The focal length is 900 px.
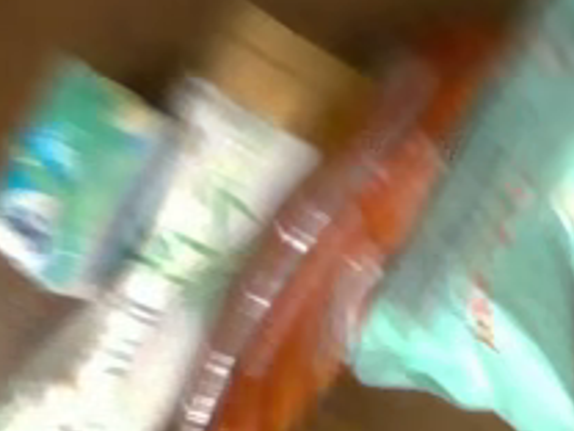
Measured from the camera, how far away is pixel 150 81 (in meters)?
0.343

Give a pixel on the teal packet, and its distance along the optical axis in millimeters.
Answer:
(558,222), 219 millimeters

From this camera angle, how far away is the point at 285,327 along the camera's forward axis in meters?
0.263

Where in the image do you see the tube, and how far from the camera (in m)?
(128, 374), 0.282 m

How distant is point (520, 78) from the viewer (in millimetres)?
235

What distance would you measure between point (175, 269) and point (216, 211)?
0.022 meters

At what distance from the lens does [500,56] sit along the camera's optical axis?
0.830 feet

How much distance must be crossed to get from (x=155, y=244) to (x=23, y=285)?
0.105 m

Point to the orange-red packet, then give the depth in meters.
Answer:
(310, 302), 0.263 meters

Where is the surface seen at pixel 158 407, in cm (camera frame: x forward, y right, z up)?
(28.3, -4.2, -6.1)

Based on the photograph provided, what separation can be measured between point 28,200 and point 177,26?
8.7cm

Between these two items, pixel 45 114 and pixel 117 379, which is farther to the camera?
pixel 45 114

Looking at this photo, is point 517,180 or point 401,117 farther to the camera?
point 401,117

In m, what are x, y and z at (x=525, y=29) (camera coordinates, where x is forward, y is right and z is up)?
(0.242, 0.061, 0.048)

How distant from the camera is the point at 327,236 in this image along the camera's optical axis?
0.261 m

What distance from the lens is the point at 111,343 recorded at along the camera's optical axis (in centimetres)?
28.2

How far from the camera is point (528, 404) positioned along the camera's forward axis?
0.216 m

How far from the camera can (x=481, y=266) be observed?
218mm

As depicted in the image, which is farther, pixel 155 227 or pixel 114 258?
pixel 114 258
